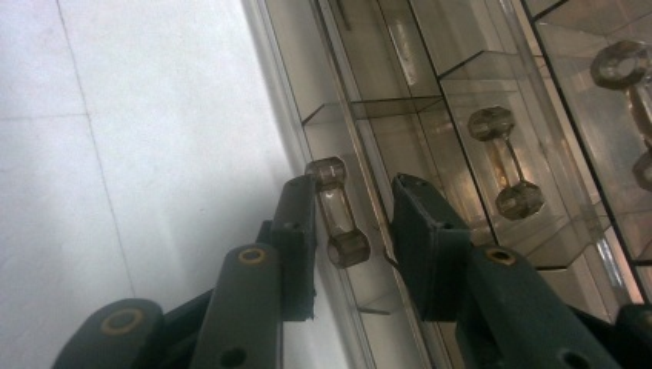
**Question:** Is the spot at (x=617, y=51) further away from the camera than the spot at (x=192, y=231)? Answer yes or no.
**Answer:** No

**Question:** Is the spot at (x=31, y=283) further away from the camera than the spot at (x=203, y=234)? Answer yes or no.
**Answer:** No

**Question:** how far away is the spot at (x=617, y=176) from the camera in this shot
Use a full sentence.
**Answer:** Seen from the camera, the spot at (x=617, y=176) lies at a depth of 83 millimetres.

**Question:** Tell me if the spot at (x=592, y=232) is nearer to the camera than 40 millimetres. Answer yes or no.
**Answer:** No

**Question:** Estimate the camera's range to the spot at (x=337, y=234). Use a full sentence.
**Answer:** The camera sees the spot at (x=337, y=234) at a depth of 95 millimetres.

